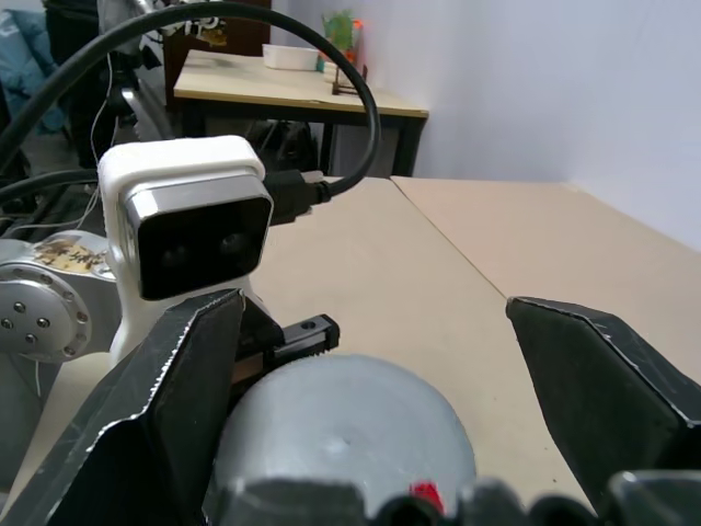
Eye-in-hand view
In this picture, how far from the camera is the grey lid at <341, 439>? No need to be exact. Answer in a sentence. In camera coordinates, the grey lid at <341, 439> has a depth of 82 millimetres.
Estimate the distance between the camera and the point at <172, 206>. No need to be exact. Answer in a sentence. From the viewpoint of this photo, the point at <172, 206> is 118 millimetres away.
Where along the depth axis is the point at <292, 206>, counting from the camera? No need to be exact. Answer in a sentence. In camera coordinates, the point at <292, 206> has a depth of 164 millimetres.
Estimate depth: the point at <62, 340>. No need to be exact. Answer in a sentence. The point at <62, 340> lies at roughly 209 millimetres from the camera.
